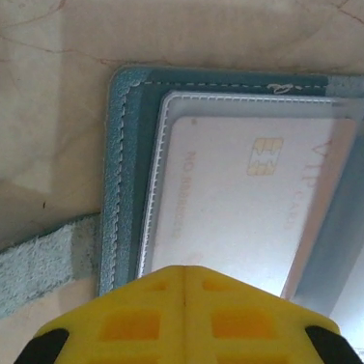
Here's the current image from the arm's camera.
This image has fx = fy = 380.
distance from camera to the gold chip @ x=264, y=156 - 10 centimeters.
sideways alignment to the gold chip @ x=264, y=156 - Right by 2 centimeters.
